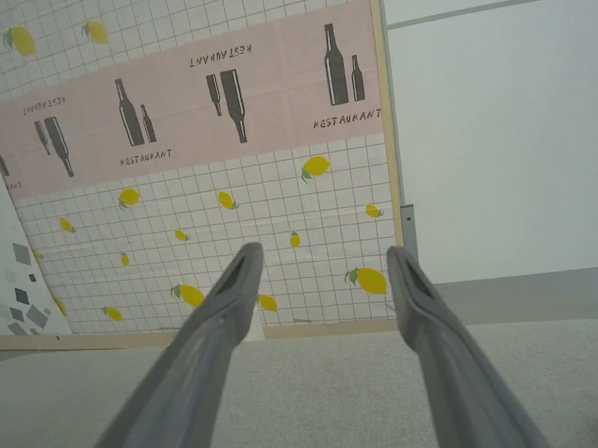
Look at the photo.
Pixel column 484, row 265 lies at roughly 1011mm from the camera.
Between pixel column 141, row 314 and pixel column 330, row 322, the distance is 685mm.
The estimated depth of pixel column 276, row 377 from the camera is 377mm.
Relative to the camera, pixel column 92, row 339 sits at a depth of 1233mm.
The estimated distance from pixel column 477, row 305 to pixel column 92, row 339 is 1440mm.
